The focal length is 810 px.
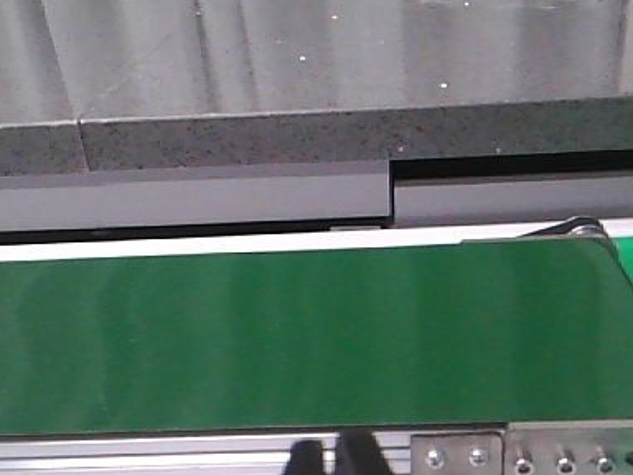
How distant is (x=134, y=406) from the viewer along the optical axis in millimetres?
314

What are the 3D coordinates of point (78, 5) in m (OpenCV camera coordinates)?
(-0.294, -0.285, 1.027)

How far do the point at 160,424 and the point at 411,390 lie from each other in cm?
9.6

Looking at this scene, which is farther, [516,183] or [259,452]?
[516,183]

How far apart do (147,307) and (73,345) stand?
4.1 centimetres

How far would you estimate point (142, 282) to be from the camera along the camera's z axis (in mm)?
408

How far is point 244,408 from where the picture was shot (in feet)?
1.01

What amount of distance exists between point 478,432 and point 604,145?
0.34m

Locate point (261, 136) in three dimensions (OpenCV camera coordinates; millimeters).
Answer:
(-39, -72, 580)

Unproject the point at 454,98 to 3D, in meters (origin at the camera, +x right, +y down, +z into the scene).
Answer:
(0.098, -0.099, 0.581)

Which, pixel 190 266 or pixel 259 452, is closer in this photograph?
pixel 259 452

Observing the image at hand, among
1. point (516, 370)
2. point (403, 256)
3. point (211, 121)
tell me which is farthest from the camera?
point (211, 121)

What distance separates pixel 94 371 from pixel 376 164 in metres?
0.31

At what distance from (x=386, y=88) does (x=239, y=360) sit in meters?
0.33

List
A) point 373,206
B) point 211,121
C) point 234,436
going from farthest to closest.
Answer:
point 373,206
point 211,121
point 234,436

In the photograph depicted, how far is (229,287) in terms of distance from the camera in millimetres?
397

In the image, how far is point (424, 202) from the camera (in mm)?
614

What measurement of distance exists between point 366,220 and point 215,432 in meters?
0.35

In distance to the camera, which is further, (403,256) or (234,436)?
(403,256)

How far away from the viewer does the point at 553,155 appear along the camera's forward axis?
0.60m

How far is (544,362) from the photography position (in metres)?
0.32

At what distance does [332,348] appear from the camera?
1.124 feet

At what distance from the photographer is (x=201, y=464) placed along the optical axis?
30.0cm
